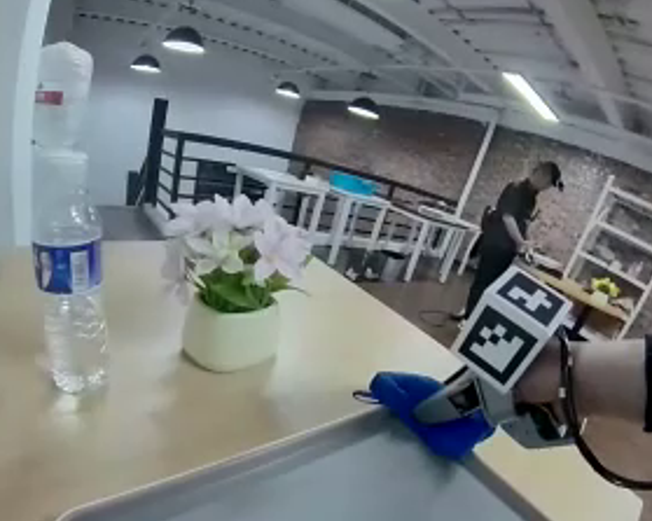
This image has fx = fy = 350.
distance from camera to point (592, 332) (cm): 366.1
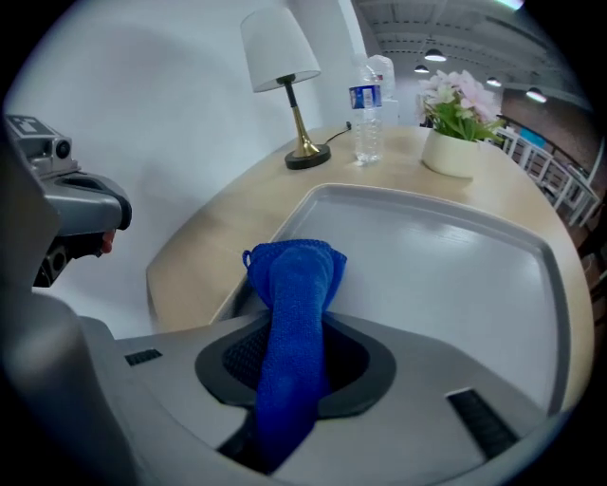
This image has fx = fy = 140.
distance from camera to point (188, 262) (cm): 24.6
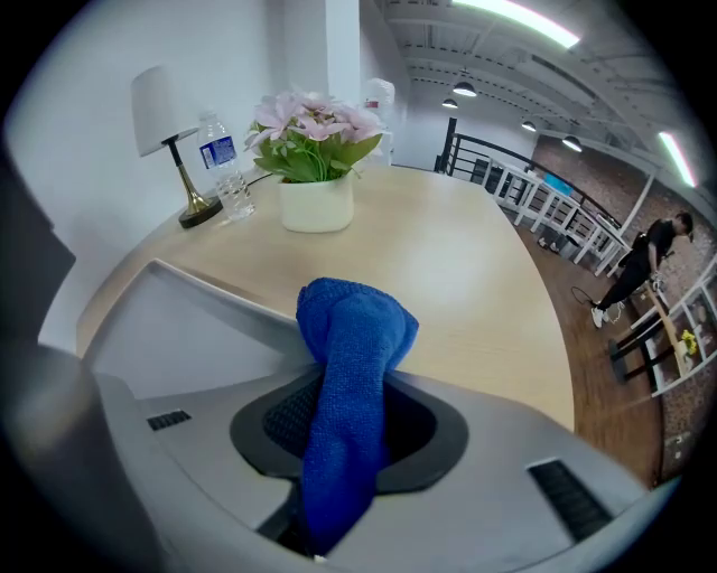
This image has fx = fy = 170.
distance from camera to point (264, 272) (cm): 20.1
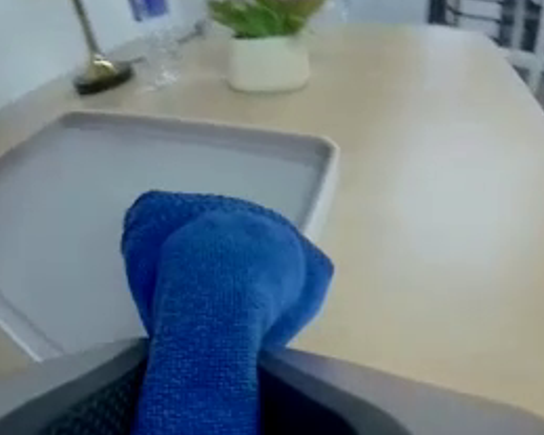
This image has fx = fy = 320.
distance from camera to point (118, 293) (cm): 19.5
